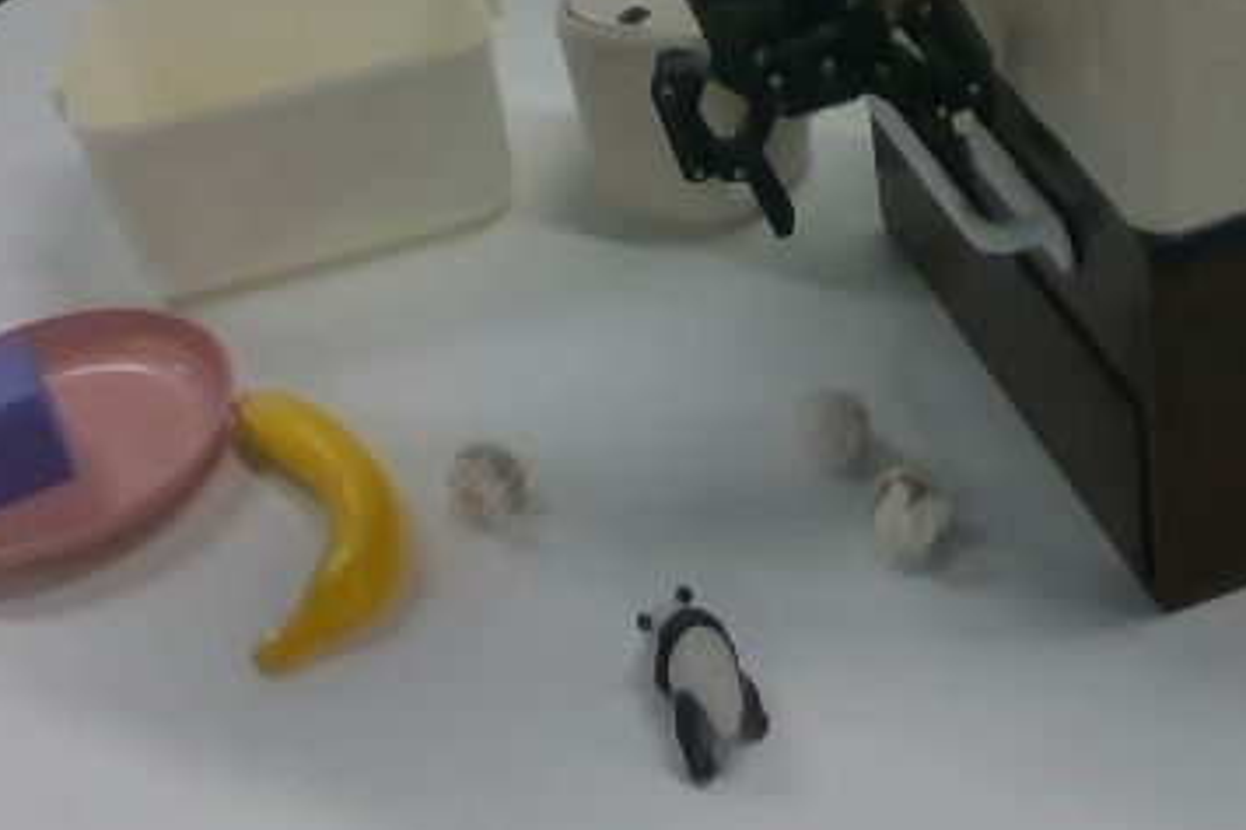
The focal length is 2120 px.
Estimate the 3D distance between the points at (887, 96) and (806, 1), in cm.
6.8
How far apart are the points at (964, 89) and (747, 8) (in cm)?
11.0
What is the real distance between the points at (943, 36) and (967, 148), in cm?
6.5
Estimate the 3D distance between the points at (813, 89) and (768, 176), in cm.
6.3
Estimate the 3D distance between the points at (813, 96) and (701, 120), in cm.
5.9
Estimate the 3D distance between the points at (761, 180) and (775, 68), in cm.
6.6
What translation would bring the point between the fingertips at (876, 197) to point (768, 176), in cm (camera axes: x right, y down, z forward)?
-5.1, -1.0, -0.1
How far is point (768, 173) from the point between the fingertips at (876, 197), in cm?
5.2
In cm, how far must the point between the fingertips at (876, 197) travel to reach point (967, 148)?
5.4
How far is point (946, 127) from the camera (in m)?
0.954
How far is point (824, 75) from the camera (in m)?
0.933
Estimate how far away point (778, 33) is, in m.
0.902
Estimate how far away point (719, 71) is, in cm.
94.8
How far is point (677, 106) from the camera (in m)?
0.959
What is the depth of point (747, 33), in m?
0.904
